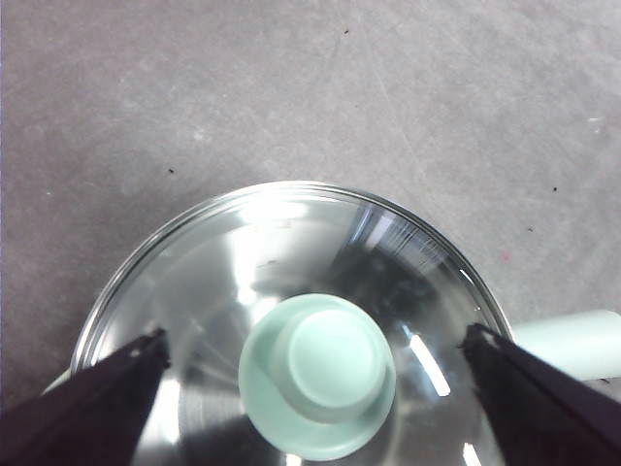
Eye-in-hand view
Q: In a camera frame with z pointing forward, is the z-offset from the lid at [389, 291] to the mint-green knob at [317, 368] negative or positive?
A: negative
Q: If an editor dragged the two together until they overlapped, respecting occlusion by depth, which of the mint-green knob or the lid would stay fully visible?
A: the mint-green knob
